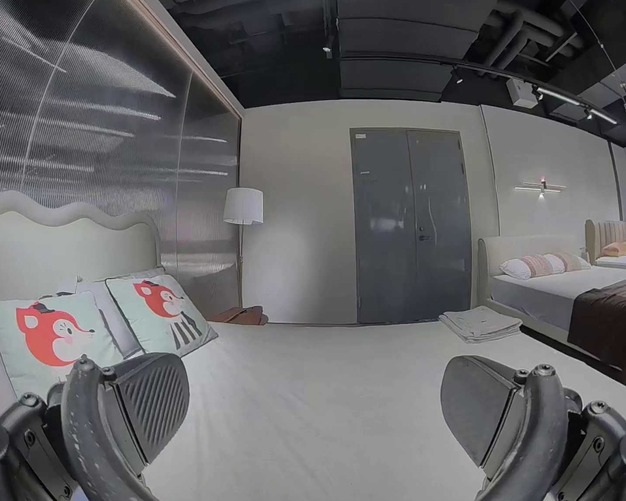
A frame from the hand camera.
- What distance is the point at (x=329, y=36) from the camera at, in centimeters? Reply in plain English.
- The distance from the camera to the point at (x=329, y=36) is 152.7 centimeters.
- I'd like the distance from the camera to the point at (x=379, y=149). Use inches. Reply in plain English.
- In camera coordinates, the point at (x=379, y=149) has a depth of 107.2 inches.
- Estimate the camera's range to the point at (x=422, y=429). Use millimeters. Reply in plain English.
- The z-distance from the camera to the point at (x=422, y=429) is 439 millimeters.
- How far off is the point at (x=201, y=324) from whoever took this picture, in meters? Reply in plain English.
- The point at (x=201, y=324) is at a depth of 1.027 meters.
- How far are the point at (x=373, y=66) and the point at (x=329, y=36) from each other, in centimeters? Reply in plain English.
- Straight-line distance, the point at (x=373, y=66) to the point at (x=329, y=36): 79.0 centimeters.
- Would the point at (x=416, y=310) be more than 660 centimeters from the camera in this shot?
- no
